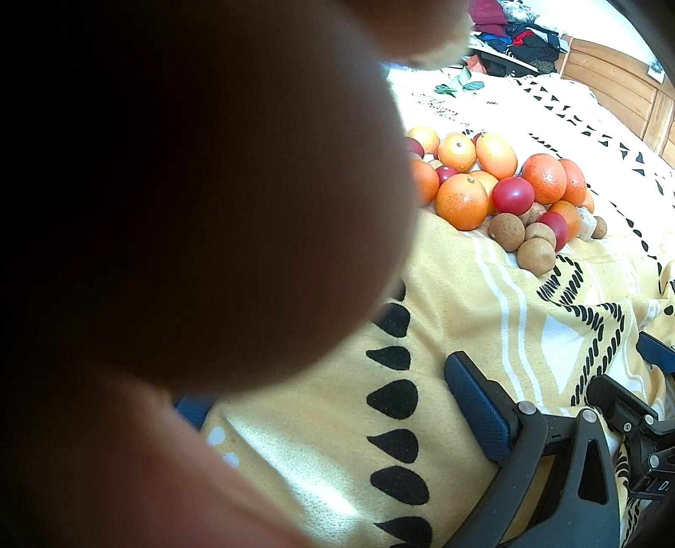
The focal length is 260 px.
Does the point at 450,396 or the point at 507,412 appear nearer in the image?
the point at 507,412

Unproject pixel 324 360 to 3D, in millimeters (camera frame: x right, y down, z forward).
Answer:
(-5, 29, 91)

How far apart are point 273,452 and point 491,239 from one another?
16.4 centimetres

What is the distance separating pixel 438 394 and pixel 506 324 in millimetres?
49

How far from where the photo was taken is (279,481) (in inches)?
2.49

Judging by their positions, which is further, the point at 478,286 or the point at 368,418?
the point at 478,286

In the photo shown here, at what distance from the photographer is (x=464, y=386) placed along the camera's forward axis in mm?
80

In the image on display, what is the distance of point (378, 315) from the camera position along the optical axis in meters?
0.104

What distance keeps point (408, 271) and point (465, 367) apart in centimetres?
5.2

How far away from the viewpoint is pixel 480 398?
0.071 meters

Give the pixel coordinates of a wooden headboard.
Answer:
(612, 84)

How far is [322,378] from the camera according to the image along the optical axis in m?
0.088

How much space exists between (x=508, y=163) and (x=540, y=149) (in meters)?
0.235

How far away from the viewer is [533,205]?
0.156 meters

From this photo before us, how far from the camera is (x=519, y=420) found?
0.057 metres

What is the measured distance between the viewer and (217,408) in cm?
7.8

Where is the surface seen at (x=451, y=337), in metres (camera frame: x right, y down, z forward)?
(0.050, 0.025, 0.105)

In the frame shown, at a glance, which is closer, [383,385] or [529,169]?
[383,385]
